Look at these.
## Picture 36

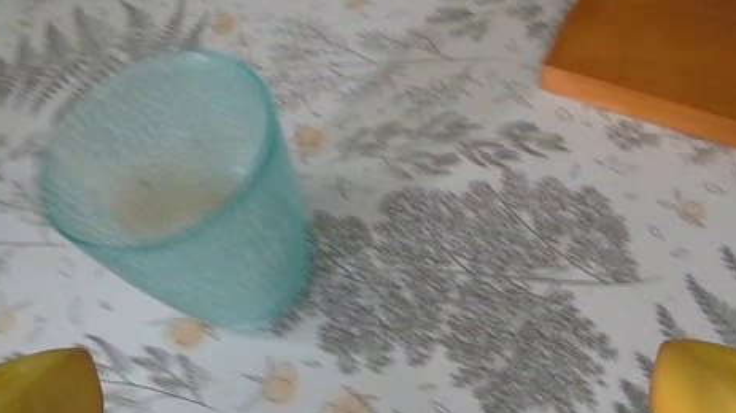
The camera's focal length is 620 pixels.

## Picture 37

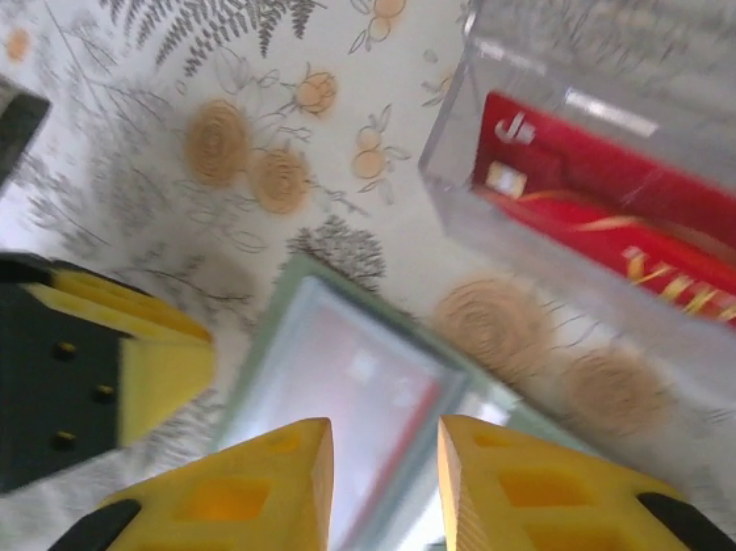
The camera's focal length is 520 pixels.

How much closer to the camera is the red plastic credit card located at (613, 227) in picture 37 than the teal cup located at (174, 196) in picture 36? 118 millimeters
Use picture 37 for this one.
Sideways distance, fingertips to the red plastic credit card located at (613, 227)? right 59 millimeters
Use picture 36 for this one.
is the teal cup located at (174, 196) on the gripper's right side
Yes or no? no
